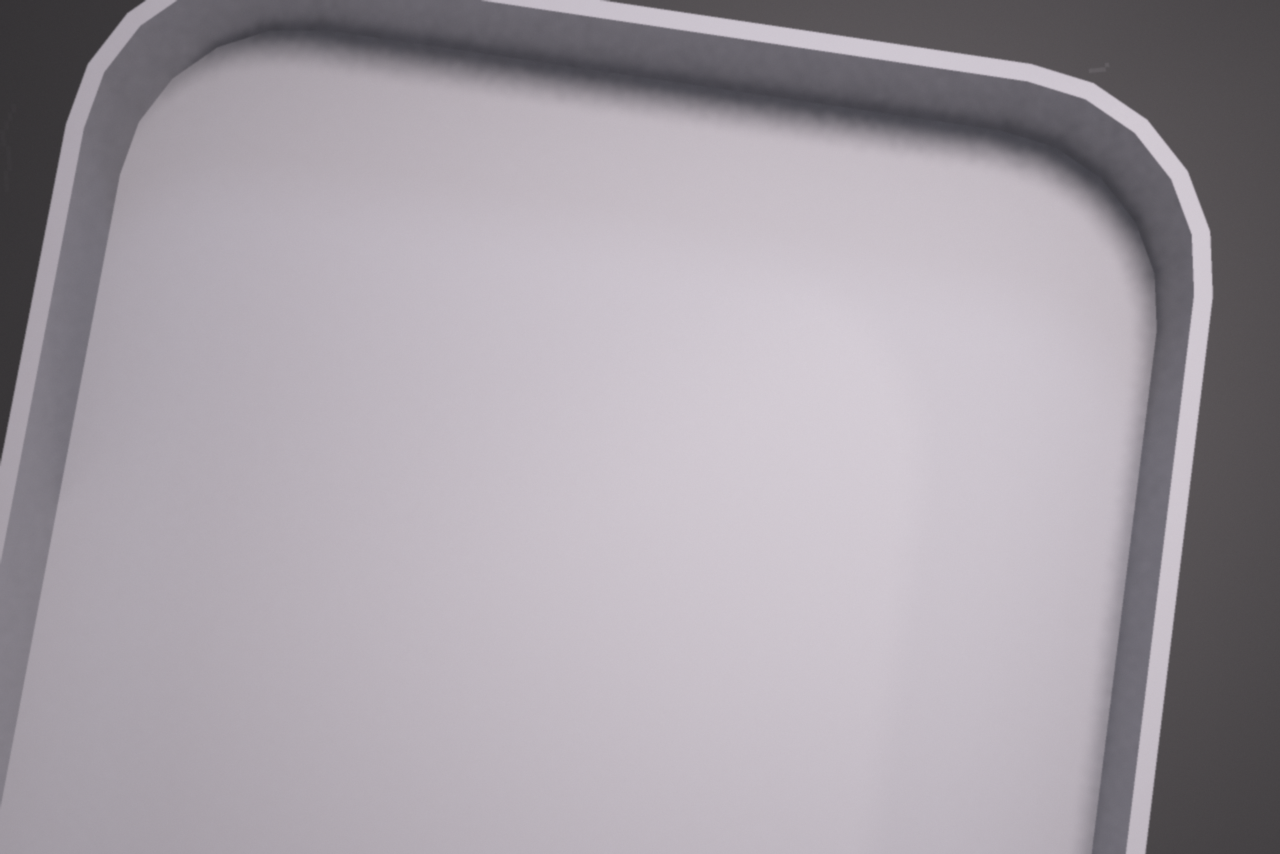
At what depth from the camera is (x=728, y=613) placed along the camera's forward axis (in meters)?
0.454

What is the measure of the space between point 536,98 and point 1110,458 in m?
0.122

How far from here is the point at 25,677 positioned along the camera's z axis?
1.483 ft

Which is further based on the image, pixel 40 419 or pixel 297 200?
pixel 297 200

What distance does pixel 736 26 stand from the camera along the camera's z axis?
0.438m

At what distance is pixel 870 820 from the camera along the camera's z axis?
0.449 meters

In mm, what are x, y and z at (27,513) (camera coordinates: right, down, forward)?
(-104, 15, 436)

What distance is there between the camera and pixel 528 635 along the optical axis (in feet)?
1.488

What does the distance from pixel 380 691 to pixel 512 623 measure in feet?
0.085

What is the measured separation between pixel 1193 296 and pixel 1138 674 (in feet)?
0.209

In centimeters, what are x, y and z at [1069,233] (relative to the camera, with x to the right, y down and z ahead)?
(7.7, -3.5, 46.5)

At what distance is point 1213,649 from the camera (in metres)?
0.457

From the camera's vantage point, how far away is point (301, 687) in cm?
45.2

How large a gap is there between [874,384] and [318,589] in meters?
0.105

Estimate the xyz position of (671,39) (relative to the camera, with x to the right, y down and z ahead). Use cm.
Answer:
(0.5, -6.7, 44.4)

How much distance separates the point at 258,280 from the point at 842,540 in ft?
0.375

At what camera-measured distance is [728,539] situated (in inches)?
17.96

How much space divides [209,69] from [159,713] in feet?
0.382

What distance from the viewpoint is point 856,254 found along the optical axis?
0.464m
